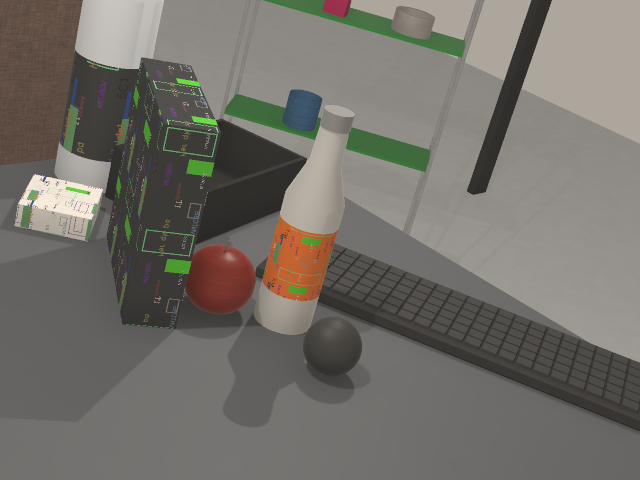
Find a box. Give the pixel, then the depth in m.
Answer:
[160,192], 0.987 m

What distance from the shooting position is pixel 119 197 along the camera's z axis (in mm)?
1141

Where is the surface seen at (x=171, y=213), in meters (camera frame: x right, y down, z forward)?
(-0.135, -0.024, 0.999)

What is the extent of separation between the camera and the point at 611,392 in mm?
1135

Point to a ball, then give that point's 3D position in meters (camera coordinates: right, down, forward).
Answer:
(332,346), at (0.012, 0.099, 1.019)

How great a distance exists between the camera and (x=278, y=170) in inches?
52.39

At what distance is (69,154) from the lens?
1276 millimetres

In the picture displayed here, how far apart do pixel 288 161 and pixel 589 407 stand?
1.563 feet

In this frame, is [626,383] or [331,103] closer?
[626,383]

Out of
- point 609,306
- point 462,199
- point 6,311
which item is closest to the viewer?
point 6,311

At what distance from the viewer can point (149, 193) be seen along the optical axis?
0.985m

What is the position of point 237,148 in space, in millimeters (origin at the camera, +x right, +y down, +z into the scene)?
(-107, -119, 1427)

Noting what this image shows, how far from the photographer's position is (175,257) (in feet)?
3.351

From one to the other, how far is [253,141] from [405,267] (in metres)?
0.263

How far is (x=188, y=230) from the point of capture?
101.2 centimetres

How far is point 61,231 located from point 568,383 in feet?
1.819

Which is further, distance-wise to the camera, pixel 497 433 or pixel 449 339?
pixel 449 339

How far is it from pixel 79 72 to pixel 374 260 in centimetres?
39.9

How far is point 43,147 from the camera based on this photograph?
65.00 inches
